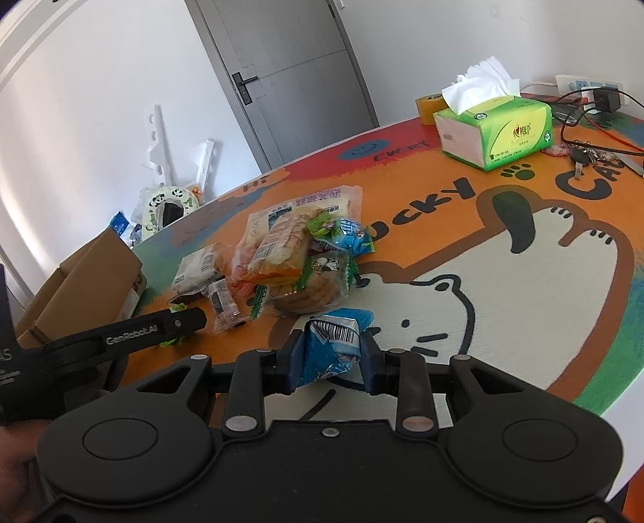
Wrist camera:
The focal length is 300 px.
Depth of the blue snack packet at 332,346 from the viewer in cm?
12.8cm
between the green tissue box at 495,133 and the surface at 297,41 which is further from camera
the surface at 297,41
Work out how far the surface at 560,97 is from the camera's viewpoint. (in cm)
44.8cm
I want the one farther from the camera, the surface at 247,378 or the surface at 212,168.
the surface at 212,168
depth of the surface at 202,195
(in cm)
165.9cm
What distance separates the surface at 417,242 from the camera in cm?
23.7cm
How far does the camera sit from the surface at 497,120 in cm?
25.5cm
